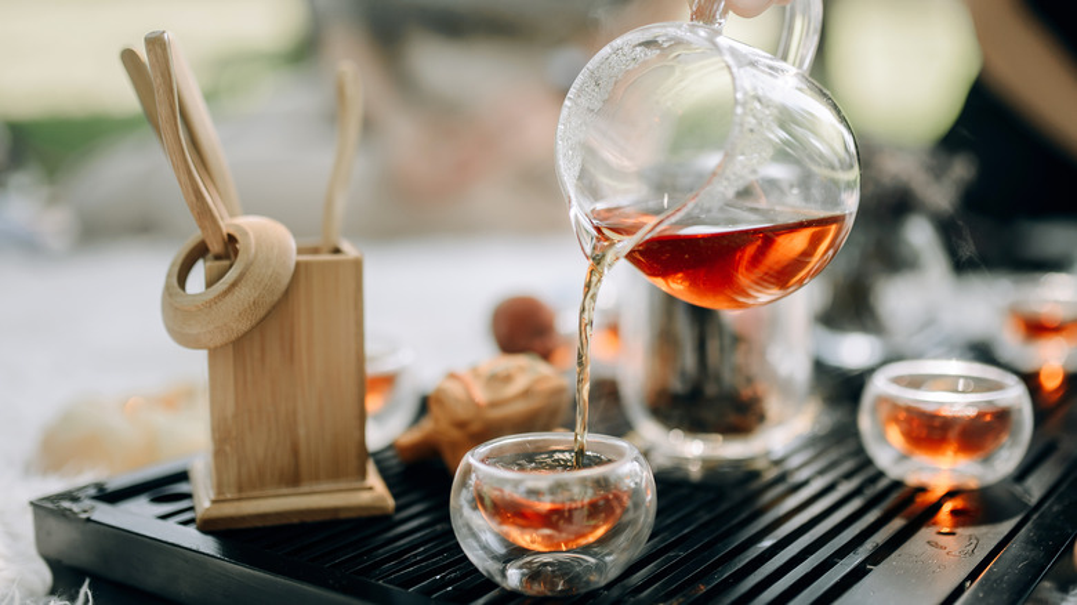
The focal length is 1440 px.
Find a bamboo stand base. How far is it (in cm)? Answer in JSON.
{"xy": [287, 502], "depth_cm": 52.1}
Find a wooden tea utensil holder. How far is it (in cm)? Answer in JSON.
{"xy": [265, 343], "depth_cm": 51.6}
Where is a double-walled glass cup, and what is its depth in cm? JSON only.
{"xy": [552, 511], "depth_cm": 44.1}
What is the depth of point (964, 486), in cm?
55.7
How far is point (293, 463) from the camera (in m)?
0.53
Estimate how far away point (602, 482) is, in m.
0.44
